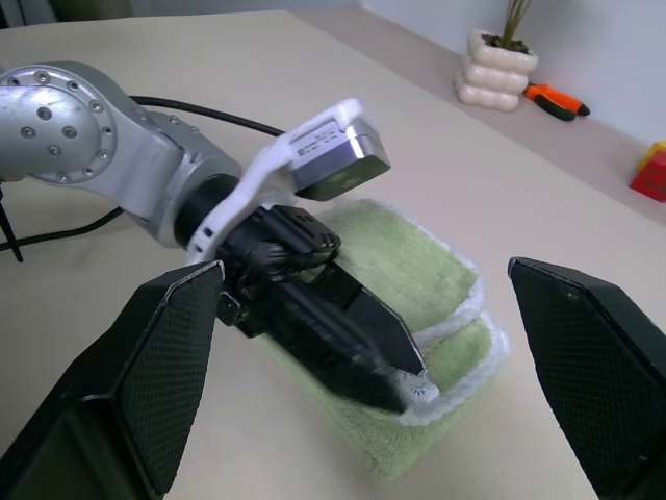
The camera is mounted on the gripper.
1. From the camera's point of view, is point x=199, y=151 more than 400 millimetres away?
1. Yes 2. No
2.
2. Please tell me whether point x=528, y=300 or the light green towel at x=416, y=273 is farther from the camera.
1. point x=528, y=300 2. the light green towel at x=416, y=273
2.
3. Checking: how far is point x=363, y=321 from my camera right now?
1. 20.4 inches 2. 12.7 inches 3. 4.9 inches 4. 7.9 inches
4.
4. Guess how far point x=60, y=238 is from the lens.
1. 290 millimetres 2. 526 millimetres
1.
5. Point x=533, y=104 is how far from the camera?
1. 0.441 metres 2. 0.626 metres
2.
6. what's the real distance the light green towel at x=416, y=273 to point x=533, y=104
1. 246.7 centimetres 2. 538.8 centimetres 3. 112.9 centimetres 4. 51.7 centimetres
4.
